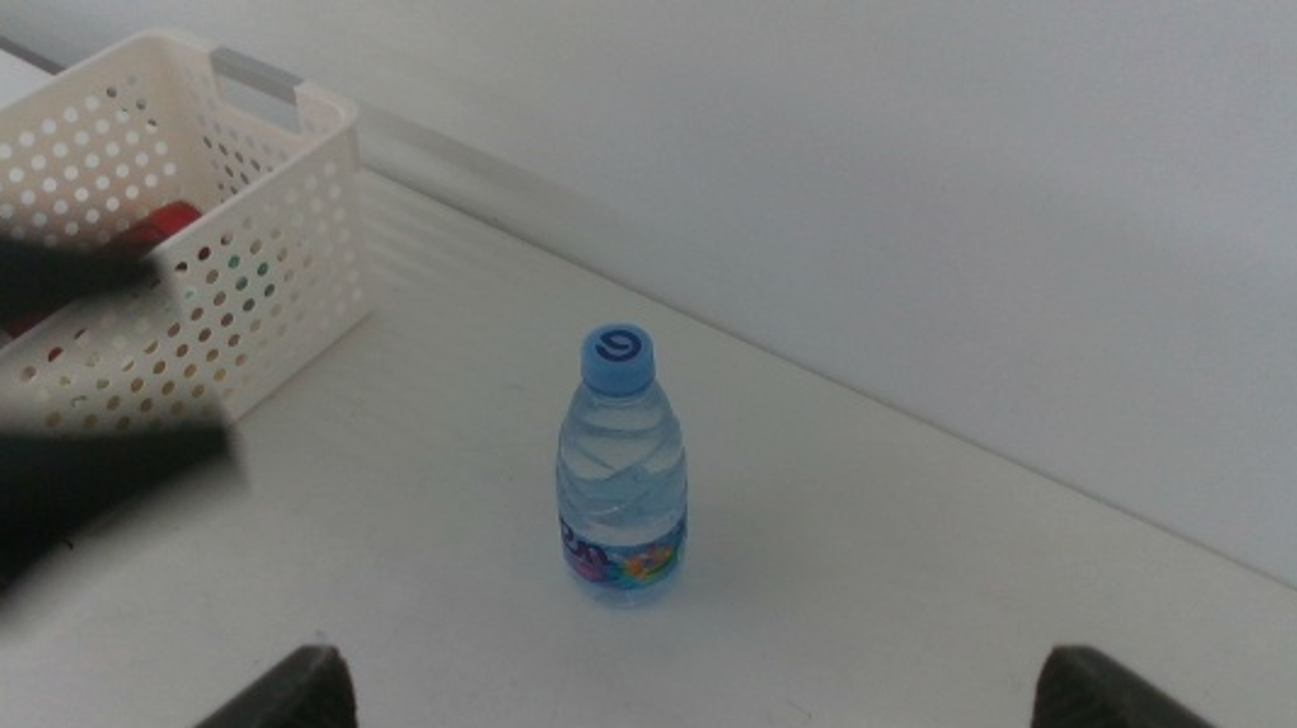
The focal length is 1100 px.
Seen from the camera, in which direction would pushing the white lattice dustbin sideways first bring it nearer to the bottle at [622, 467]: left or right?
(A) right
(B) left
=> A
If you read the photo like a line of Hebrew text, does the white lattice dustbin come after or before the middle?
(A) after
(B) before
=> A
Picture a shutter sliding down over the image from the top. Which gets covered first: the bottle at [622, 467] or the white lattice dustbin?
(A) the white lattice dustbin
(B) the bottle
=> A
